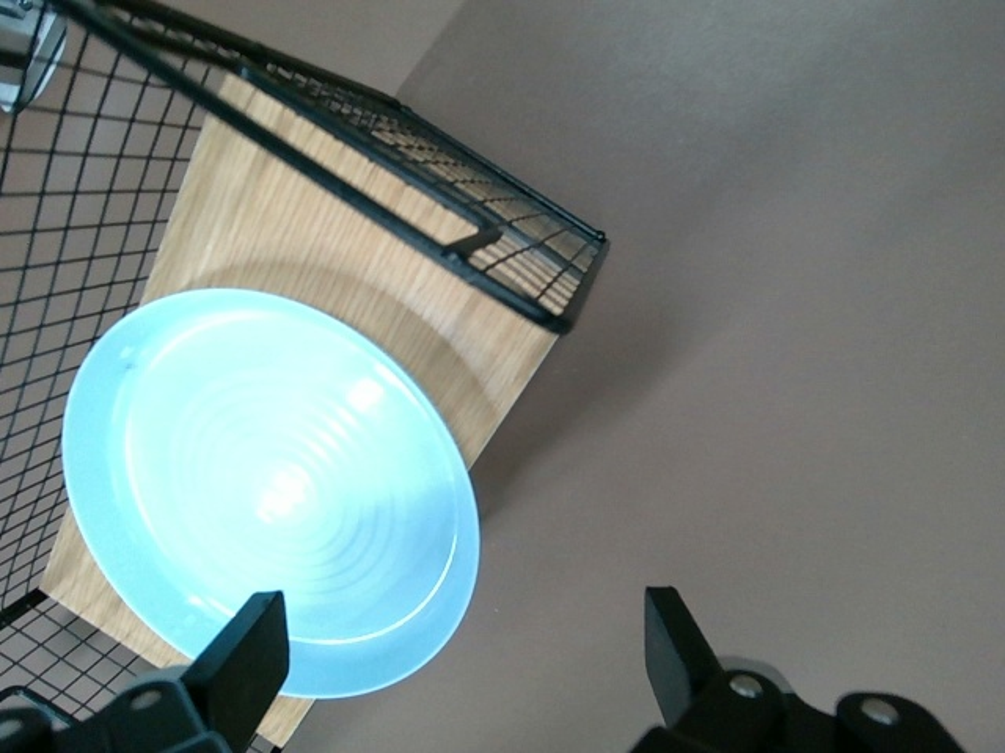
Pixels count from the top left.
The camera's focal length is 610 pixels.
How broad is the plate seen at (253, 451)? 18.0 centimetres
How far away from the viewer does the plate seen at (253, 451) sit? 25.5 centimetres
